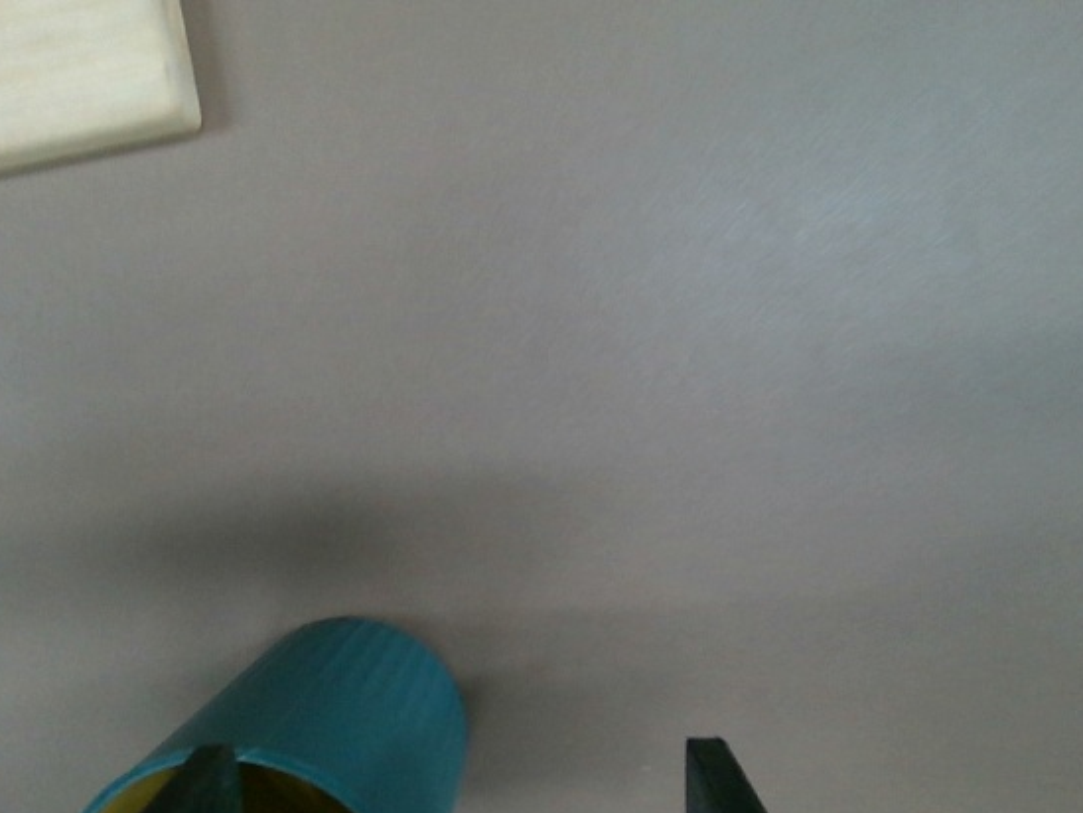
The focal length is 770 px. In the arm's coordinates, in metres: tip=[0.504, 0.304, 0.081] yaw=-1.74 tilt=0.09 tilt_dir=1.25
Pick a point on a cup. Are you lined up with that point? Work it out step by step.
Cup: at (361, 735)
Spot straight below the gripper: (498, 644)
Error right in the image ≈ -0.026 m
Error up in the image ≈ -0.002 m
Image right, in the arm's axes = (cos(yaw), sin(yaw)) = (cos(-1.74), sin(-1.74)) = (-0.168, -0.986)
Image up, in the arm's axes = (-sin(yaw), cos(yaw)) = (0.986, -0.168)
Move = error right * image right + error up * image up = -0.026 * (-0.168, -0.986) + (-0.002) * (0.986, -0.168) = (0.002, 0.026) m
New position = tip + move = (0.504, 0.304) + (0.002, 0.026) = (0.506, 0.330) m
Length of the move = sqrt(0.002^2 + 0.026^2) = 0.026 m
Lined up (within 0.02 m)? 0.026 >= 0.02, so no
